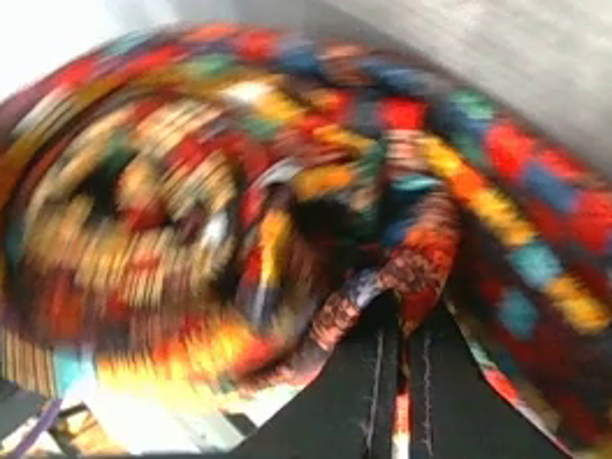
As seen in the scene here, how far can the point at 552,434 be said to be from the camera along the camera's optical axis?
0.286ft

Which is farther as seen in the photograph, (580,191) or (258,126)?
(258,126)

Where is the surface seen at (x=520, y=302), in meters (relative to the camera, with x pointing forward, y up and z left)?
(0.113, -0.009, -0.027)

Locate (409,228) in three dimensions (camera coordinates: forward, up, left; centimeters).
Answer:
(11.7, 0.0, -1.3)

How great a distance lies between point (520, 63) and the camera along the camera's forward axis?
0.102 metres

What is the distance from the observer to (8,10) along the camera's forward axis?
0.290 metres

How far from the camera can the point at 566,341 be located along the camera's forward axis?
109 mm

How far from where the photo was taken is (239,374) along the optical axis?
121 mm

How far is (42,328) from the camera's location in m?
0.126

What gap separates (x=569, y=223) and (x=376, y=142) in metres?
0.029

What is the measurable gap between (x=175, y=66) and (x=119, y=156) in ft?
0.055

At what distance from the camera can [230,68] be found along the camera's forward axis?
13.4 centimetres

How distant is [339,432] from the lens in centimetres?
9.0

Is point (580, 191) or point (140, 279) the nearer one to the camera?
point (580, 191)

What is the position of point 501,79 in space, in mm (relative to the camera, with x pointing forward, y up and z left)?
(107, 18, -24)

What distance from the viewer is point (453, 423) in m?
0.092

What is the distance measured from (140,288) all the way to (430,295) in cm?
3.8

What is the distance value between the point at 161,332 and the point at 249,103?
3.4 cm

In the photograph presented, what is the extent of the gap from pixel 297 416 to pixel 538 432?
0.97 inches

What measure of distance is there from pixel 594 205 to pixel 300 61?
0.049 m

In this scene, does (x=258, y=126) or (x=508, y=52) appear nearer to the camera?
(x=508, y=52)
